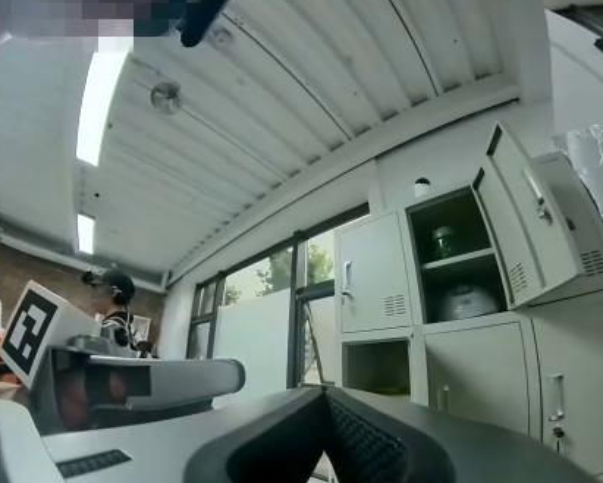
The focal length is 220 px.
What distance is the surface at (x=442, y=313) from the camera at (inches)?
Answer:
25.5 in
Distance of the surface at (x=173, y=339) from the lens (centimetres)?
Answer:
342.0 cm
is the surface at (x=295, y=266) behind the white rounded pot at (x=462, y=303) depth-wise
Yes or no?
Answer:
yes
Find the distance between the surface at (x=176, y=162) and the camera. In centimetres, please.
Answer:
198.3 cm
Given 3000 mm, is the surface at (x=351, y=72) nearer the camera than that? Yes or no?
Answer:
yes
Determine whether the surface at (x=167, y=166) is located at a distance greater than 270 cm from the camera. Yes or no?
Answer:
no
